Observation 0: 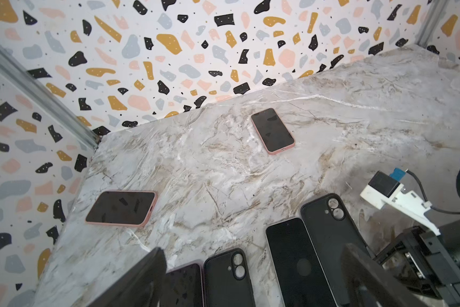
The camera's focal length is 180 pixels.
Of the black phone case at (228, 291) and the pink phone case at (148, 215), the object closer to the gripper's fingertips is the black phone case.
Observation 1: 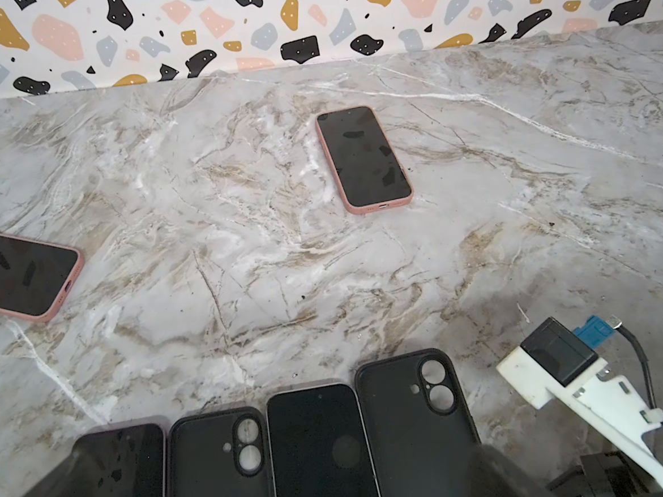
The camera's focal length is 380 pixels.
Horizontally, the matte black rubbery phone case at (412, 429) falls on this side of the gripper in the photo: right
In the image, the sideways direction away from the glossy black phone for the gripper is left.
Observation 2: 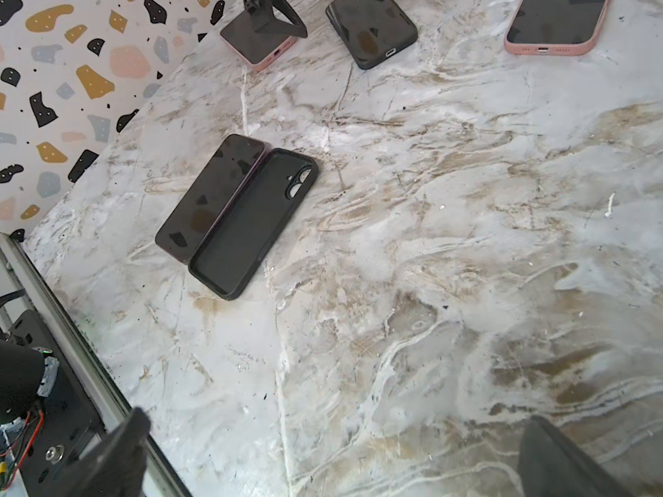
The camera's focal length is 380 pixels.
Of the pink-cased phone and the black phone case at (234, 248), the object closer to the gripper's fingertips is the black phone case.
